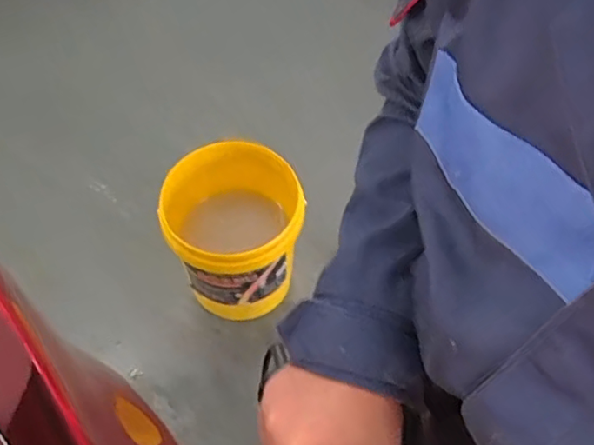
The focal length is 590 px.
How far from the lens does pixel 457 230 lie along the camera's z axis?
0.313m

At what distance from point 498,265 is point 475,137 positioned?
6.5cm

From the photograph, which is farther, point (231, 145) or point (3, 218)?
point (3, 218)

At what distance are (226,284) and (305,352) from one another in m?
0.884

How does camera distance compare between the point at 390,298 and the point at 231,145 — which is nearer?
the point at 390,298

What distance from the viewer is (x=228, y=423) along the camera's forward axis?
51.11 inches

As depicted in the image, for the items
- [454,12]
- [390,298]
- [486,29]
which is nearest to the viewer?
[486,29]

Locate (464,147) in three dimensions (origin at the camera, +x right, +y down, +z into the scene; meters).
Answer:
(0.081, -0.036, 0.288)

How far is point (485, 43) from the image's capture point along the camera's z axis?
0.860 feet

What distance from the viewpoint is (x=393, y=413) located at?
0.370m

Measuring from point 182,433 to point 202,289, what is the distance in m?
0.314

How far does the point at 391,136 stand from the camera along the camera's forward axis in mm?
422

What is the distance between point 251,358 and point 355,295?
3.528 ft

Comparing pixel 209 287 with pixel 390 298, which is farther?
pixel 209 287

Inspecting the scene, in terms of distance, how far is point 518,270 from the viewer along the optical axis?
0.289m

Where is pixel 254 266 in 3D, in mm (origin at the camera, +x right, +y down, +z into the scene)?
(-85, 87, 1168)

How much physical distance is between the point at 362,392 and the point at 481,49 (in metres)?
0.215

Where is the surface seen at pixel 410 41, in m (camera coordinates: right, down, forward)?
(0.072, -0.116, 0.380)

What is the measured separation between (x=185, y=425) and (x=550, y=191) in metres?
1.190

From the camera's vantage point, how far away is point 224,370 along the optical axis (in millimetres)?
1393

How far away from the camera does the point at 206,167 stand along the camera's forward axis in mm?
1288

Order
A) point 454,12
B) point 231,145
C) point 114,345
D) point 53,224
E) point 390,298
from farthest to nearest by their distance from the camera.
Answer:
point 53,224 → point 114,345 → point 231,145 → point 390,298 → point 454,12

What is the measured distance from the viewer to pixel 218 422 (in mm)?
1298
